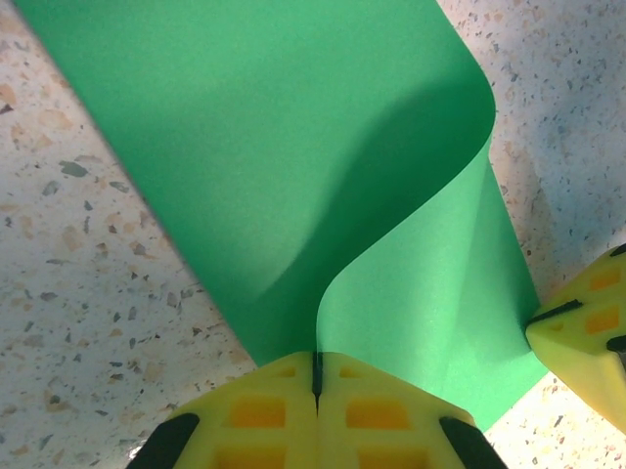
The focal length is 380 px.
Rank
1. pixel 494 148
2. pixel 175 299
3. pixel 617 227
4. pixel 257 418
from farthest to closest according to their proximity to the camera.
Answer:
1. pixel 617 227
2. pixel 494 148
3. pixel 175 299
4. pixel 257 418

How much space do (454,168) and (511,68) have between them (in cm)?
4.1

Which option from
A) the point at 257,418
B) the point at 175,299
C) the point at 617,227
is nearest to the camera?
the point at 257,418

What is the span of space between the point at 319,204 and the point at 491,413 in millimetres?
100

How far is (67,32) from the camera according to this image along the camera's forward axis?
0.253 feet

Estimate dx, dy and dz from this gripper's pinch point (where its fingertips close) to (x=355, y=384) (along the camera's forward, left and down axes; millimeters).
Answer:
(-20, -7, -5)

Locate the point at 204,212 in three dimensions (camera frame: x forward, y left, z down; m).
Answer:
(0.090, 0.026, -0.005)

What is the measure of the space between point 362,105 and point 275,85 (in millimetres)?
24

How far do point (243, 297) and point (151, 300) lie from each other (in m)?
0.021

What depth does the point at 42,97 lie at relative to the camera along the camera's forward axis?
7.7 cm

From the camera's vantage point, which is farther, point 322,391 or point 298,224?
point 298,224

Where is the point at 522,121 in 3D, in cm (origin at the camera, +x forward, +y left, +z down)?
(12.6, -7.0, -3.7)

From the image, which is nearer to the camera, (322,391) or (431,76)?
(322,391)

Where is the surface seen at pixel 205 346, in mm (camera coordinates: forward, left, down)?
(95, 27, 28)

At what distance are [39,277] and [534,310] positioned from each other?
150mm

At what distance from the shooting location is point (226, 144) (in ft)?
0.295

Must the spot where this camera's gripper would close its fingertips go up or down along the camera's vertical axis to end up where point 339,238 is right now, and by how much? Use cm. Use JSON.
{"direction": "up", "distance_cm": 3.3}

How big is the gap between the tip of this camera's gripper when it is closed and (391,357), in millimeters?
23

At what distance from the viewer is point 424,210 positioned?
0.103m

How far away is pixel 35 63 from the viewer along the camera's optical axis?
7.6 centimetres

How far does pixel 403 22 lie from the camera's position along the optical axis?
0.104 meters

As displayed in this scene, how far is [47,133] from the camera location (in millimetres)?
78

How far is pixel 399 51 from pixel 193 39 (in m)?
0.055

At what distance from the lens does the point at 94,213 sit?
0.083 metres

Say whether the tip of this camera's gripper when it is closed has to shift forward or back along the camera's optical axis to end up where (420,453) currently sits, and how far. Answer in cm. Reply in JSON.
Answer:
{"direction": "back", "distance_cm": 3.8}

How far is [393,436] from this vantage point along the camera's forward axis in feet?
0.185
